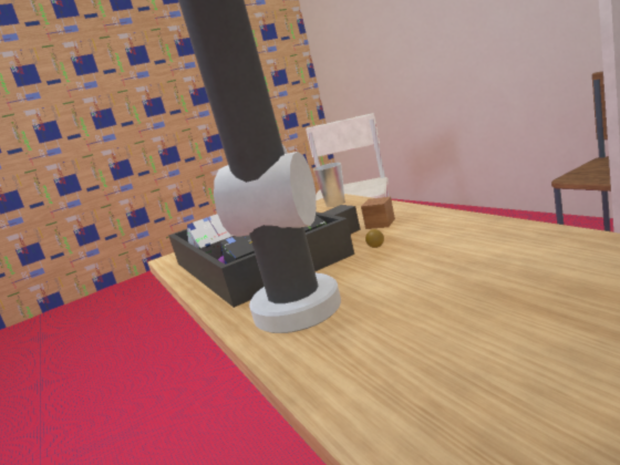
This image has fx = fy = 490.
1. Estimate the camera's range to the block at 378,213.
106.8 centimetres.
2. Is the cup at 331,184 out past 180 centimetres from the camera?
No.
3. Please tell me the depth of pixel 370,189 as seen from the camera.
278.8 centimetres.
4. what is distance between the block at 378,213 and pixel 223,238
33.8 centimetres.
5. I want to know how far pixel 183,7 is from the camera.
62.3 centimetres.
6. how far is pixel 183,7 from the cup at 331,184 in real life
75.2 centimetres.
